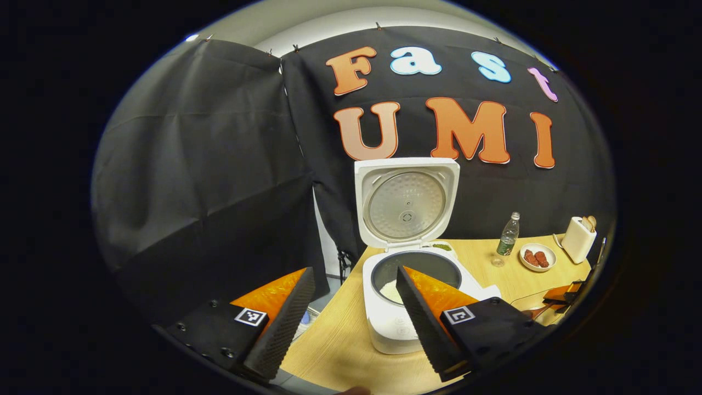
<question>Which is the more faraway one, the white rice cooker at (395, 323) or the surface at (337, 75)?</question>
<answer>the surface at (337, 75)</answer>
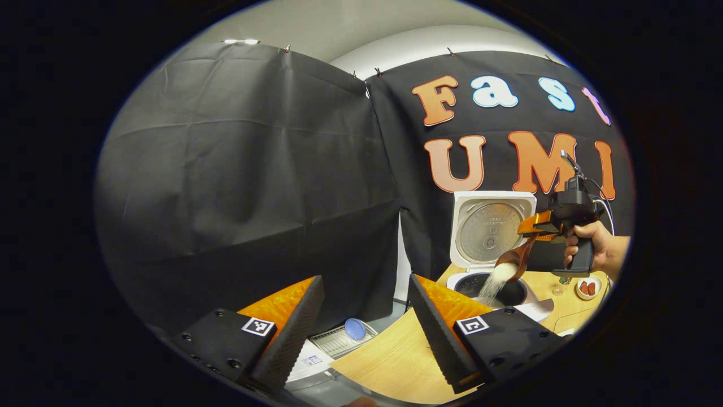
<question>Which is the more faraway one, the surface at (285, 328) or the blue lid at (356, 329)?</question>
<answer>the blue lid at (356, 329)</answer>
